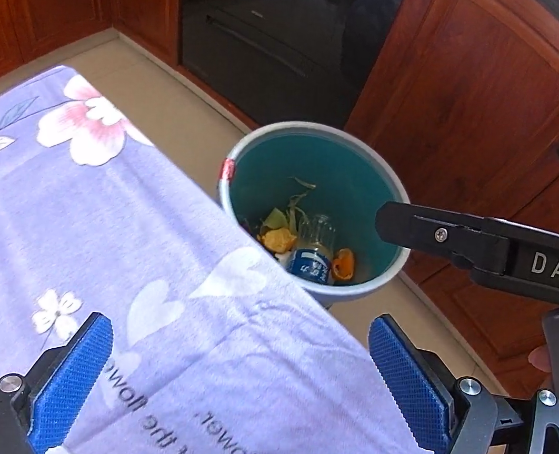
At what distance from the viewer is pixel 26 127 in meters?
0.26

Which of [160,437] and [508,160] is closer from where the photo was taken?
[160,437]

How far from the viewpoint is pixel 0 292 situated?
0.575 ft

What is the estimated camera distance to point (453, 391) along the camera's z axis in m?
0.07

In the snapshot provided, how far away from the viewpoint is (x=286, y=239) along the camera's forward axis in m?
0.51

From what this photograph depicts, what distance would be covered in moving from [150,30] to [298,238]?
3.098ft

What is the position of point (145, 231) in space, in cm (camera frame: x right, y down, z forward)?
(-10.3, 0.3, 23.5)

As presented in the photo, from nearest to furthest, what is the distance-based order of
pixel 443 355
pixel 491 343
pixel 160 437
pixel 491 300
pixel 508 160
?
pixel 160 437 → pixel 508 160 → pixel 491 300 → pixel 491 343 → pixel 443 355

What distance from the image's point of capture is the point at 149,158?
26.8 cm

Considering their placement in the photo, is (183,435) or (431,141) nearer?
(183,435)

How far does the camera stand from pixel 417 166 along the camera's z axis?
58.7 centimetres

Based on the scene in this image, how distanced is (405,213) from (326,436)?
0.16 m

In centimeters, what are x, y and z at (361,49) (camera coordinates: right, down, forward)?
(15.9, -32.1, 51.6)

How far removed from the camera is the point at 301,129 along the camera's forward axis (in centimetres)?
41.5

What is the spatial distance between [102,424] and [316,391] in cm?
14.7

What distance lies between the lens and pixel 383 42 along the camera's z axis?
0.48m

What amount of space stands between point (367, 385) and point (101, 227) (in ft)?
0.78

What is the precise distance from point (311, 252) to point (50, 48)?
1.28 metres

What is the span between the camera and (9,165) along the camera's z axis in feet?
0.75

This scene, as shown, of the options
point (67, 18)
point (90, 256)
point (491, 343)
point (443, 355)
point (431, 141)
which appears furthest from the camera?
point (67, 18)

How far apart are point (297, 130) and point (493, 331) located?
66.7 centimetres

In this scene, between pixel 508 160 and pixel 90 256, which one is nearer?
pixel 90 256

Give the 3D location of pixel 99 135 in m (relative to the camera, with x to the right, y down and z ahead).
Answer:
(-0.172, -0.090, 0.269)
